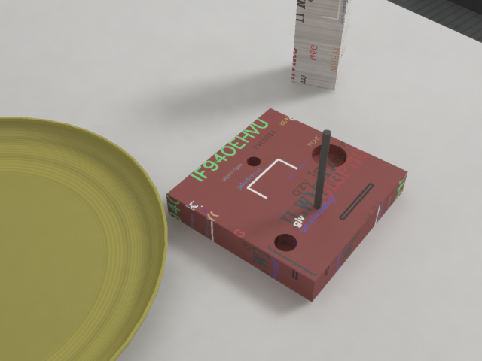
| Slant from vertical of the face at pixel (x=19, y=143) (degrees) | 69 deg |
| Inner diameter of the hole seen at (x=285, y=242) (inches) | 0.5 in |
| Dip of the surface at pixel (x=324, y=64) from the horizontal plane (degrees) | 90 deg |
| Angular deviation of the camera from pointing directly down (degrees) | 46 deg |
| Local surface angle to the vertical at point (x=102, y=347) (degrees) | 69 deg |
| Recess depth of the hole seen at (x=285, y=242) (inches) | 0.4 in |
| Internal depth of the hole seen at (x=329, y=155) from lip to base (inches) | 0.3 in |
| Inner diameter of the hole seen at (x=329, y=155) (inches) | 0.9 in |
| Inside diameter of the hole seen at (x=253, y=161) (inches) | 0.4 in |
